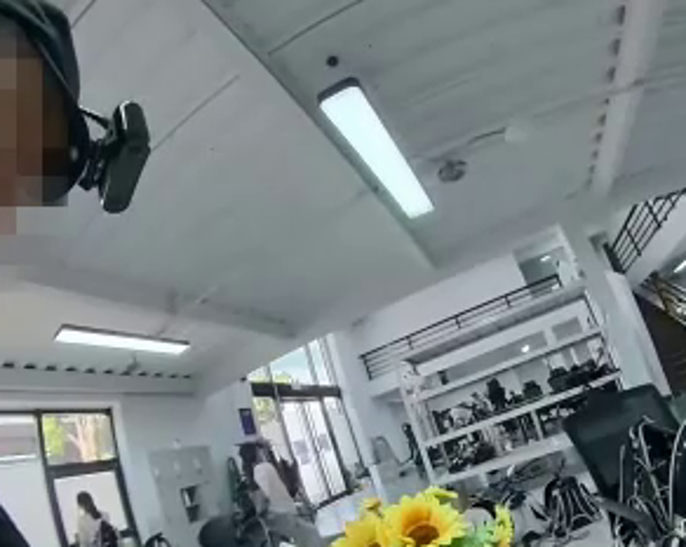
**Is the spot at 461,134 more remote from the camera than the spot at 454,343? (yes/no)**
No.

**which one closer to camera, the spot at 344,219 or the spot at 278,287? Reply in plain English.**
The spot at 344,219 is closer.

**In this picture, how far from the camera is the spot at 219,466? Reply in plain English.**
Around 14.3 feet.

**What's the depth to the spot at 146,534? Reply in plain English.**
Around 11.1 feet.

**For this image, determine the depth of the spot at 283,238. Reply in plain English.**
Somewhere near 9.9 feet.

**Between the spot at 219,466 and the spot at 344,219, how far is it? Reply in plain English.**
About 11.9 feet.

